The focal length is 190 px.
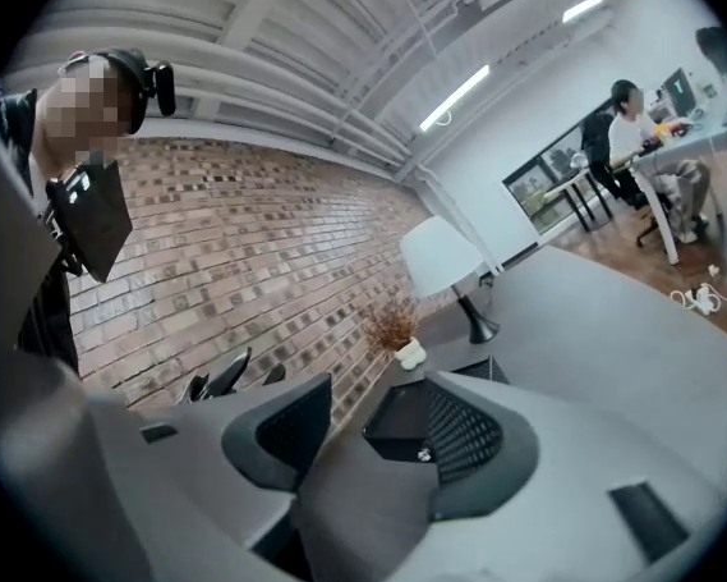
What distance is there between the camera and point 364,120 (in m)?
1.580

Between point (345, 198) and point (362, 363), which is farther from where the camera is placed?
point (345, 198)

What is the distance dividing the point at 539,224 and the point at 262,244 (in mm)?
3994

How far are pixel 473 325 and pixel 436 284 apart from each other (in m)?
0.191

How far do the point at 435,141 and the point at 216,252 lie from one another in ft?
10.768

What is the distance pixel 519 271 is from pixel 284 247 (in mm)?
1071

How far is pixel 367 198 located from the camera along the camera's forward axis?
1790 mm

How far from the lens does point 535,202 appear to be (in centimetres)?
237.6

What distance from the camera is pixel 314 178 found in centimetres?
136.3

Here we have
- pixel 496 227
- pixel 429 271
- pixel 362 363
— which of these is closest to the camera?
pixel 429 271

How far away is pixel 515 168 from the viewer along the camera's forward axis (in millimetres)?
2239

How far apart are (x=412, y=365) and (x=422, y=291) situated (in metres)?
0.278

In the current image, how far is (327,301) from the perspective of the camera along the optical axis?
0.891m

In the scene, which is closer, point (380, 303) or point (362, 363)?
point (362, 363)

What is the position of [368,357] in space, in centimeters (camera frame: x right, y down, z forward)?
(2.2, 31.2, 88.0)

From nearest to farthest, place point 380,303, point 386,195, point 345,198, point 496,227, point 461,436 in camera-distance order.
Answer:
point 461,436
point 380,303
point 345,198
point 386,195
point 496,227

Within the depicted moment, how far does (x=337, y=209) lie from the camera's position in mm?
1343

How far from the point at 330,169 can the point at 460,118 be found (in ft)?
7.546

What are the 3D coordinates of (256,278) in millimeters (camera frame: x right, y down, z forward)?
(-428, -47, 716)

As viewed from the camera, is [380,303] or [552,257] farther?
[380,303]

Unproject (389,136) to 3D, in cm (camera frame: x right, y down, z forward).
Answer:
(30.5, -196.9, 201.3)

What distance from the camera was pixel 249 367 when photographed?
1.833 feet

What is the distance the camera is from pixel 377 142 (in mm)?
2003
